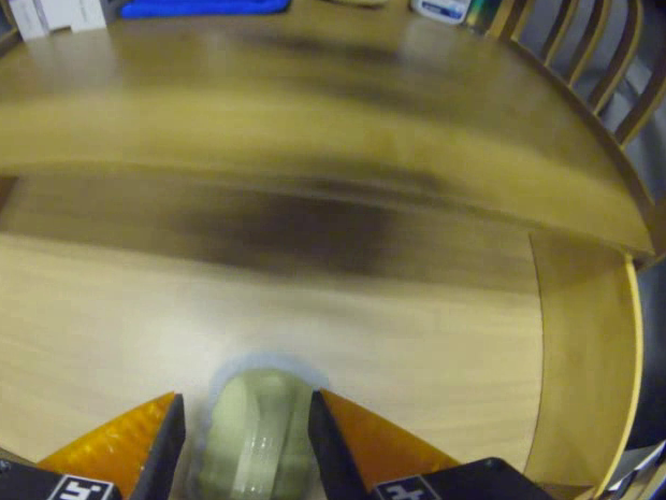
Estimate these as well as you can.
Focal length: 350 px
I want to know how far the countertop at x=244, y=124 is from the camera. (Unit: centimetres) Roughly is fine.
13 centimeters

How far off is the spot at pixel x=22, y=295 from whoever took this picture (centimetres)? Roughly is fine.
17 centimeters

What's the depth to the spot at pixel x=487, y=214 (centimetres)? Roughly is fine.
14 centimeters

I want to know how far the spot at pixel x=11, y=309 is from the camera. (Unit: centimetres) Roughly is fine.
16 centimeters

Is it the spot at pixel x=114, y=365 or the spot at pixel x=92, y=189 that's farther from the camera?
the spot at pixel x=92, y=189

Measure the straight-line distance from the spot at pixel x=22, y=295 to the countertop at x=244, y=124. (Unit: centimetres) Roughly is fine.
21 centimeters

